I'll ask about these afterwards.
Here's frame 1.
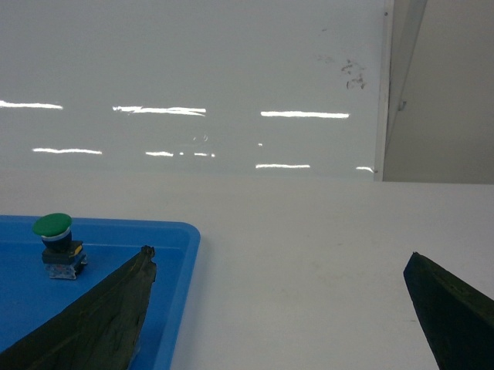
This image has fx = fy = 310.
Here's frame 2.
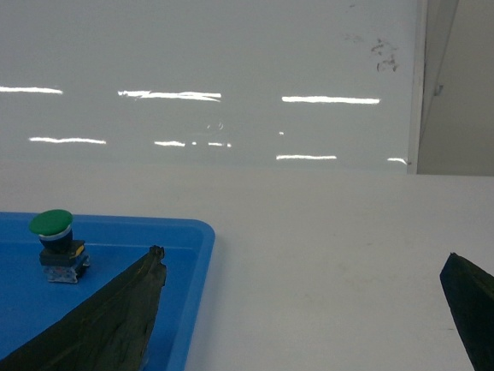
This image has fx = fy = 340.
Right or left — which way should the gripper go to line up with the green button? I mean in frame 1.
left

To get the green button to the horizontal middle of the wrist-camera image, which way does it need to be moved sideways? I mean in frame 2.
right

